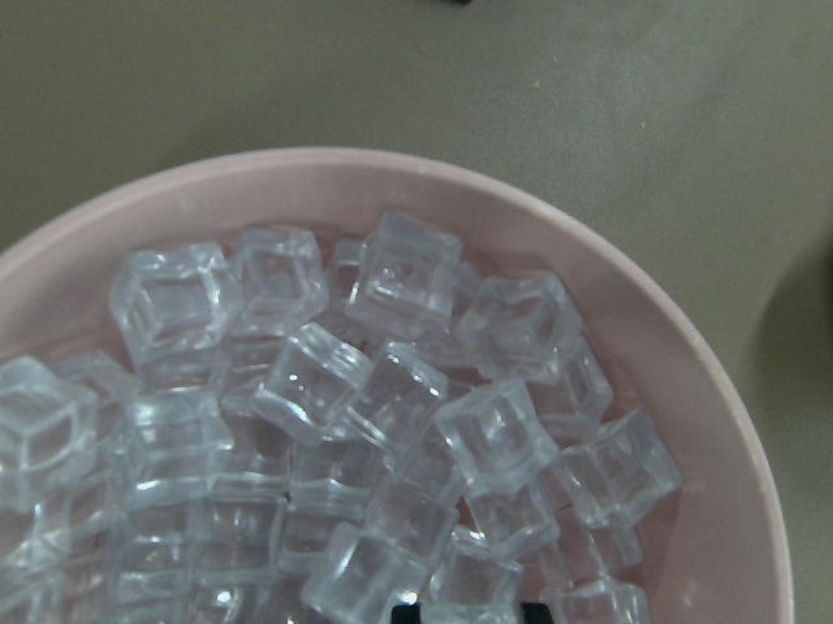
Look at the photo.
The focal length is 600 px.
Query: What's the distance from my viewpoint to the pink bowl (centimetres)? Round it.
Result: 15
